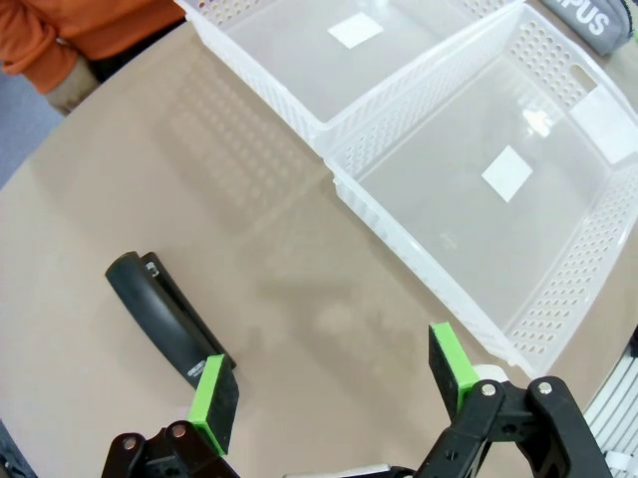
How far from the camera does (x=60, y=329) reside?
0.27m

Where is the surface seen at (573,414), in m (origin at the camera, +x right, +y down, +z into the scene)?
(0.068, 0.046, 0.072)

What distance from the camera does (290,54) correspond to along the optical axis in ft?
1.06

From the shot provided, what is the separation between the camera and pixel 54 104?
15.90 inches

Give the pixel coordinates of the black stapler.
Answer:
(164, 324)

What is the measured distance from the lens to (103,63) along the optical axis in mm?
413

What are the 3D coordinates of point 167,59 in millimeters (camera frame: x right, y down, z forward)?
(-161, -197, 326)

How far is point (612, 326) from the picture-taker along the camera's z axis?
28.0 centimetres

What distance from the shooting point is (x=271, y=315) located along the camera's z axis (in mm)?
280

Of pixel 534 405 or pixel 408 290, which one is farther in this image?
pixel 408 290

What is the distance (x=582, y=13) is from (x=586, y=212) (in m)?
0.30

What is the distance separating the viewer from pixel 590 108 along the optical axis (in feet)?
0.95

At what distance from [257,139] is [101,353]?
0.777ft

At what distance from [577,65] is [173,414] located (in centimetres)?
50.2

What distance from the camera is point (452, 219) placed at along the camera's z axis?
0.966 feet

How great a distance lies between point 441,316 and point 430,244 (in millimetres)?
60

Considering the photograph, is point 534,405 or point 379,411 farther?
point 379,411

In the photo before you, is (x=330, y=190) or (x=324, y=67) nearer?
(x=330, y=190)
